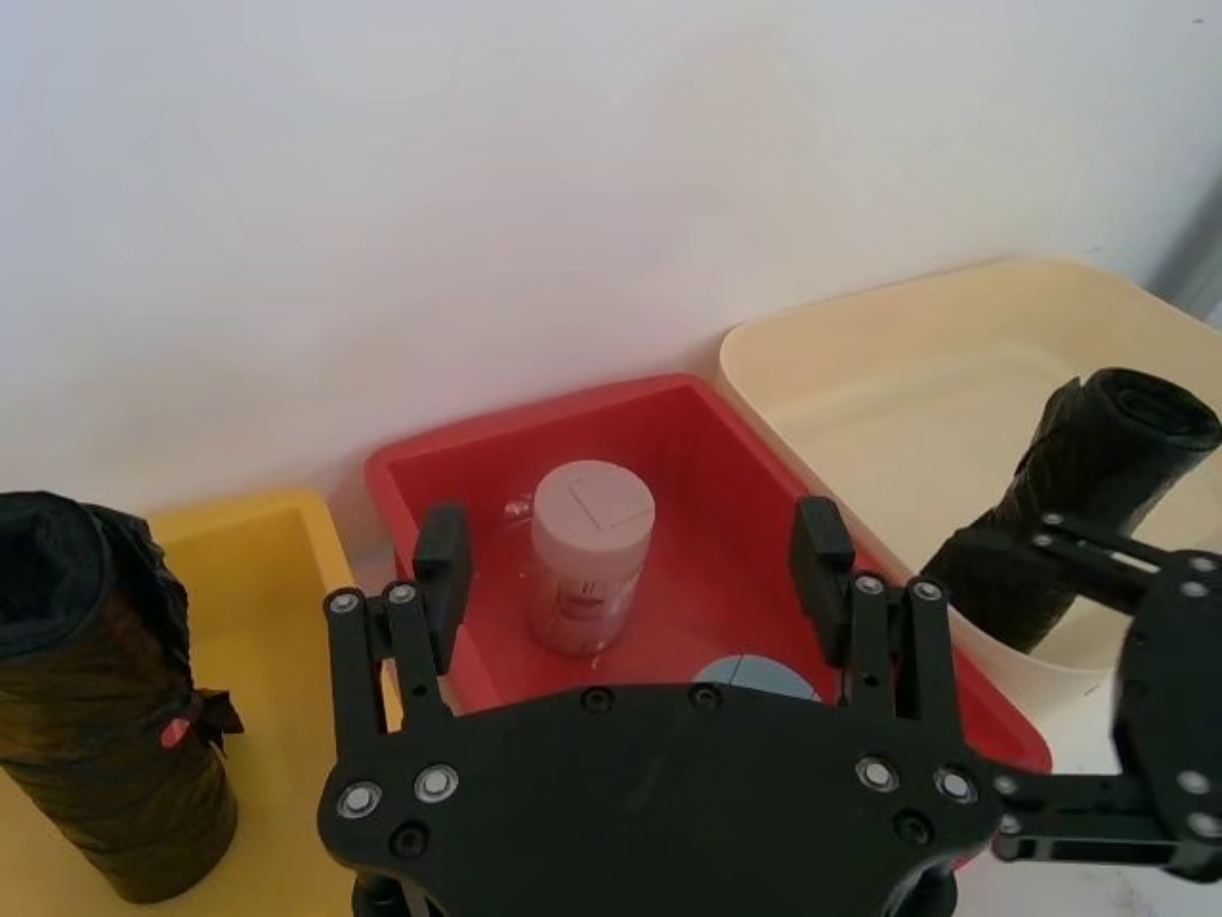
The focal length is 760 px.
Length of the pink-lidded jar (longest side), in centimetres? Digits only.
9.0

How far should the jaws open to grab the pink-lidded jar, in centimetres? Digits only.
4.6

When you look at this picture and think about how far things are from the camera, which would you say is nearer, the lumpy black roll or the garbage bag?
lumpy black roll

